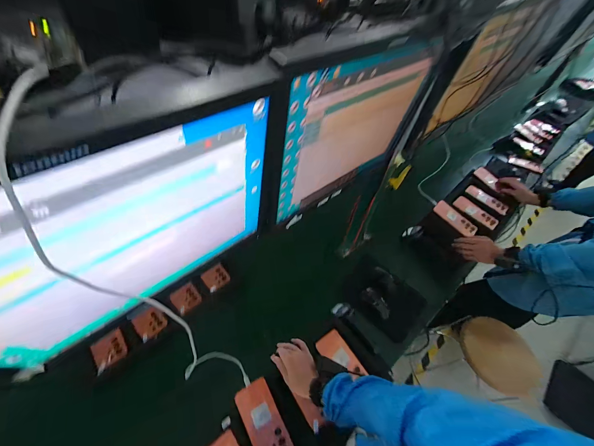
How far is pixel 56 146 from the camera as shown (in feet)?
0.492

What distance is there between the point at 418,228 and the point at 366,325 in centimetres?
47.2

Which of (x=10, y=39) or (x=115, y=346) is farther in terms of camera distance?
(x=115, y=346)

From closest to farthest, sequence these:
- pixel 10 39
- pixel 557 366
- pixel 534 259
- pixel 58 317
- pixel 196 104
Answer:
pixel 196 104, pixel 10 39, pixel 58 317, pixel 534 259, pixel 557 366

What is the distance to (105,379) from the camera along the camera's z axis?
0.692 meters

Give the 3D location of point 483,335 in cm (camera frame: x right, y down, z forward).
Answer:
(83.6, 50.2, 112.0)

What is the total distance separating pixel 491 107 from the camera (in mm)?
1700

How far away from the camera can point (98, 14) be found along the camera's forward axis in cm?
27.3

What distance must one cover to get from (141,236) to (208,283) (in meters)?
0.642

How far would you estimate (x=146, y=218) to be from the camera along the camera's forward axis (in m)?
0.261

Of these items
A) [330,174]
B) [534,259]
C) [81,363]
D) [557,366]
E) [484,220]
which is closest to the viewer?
[330,174]

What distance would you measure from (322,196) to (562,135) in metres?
2.468

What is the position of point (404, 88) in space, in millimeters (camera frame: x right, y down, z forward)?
(186, -232, 431)

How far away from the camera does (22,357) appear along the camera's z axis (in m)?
0.290

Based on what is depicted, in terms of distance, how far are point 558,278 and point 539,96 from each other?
1955 millimetres

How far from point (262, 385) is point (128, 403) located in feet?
1.311

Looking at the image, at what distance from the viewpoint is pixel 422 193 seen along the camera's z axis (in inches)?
39.75

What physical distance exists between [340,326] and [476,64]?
2.368 ft

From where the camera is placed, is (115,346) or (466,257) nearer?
(115,346)

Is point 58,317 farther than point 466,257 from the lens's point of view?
No

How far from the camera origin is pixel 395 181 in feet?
2.612

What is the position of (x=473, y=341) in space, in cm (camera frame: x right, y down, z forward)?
(81.6, 54.8, 115.4)

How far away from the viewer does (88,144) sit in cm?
16.1
